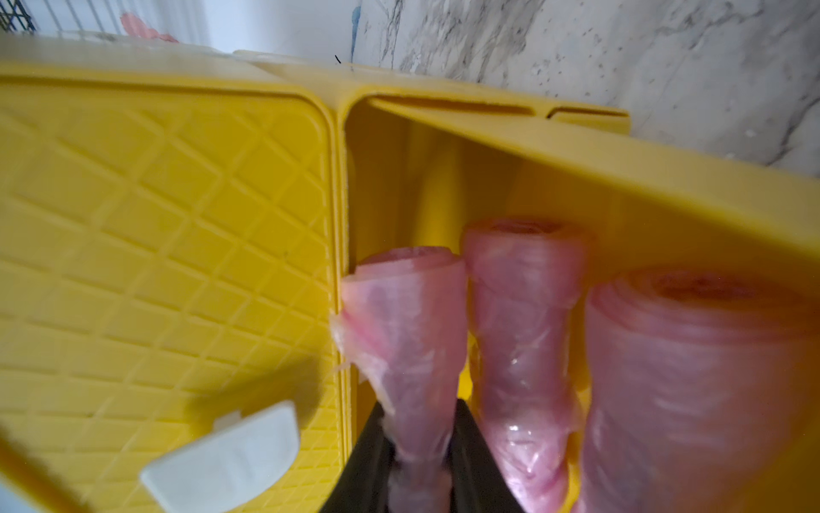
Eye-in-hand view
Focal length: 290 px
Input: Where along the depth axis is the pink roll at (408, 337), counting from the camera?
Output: Looks like 0.071 m.
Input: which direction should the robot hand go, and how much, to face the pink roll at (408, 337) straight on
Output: Needs 0.001 m left and 0.039 m up to point at the pink roll at (408, 337).
